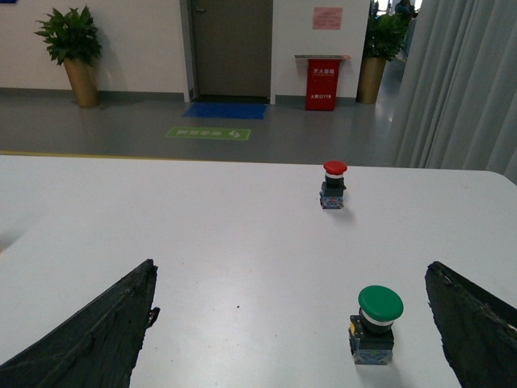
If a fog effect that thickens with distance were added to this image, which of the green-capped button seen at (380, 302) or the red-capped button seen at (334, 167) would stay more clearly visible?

The green-capped button

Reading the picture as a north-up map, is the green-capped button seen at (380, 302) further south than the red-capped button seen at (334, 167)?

Yes

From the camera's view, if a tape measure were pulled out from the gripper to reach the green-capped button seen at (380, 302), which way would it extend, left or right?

Right

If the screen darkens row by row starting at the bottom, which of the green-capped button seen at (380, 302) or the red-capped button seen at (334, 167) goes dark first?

The green-capped button

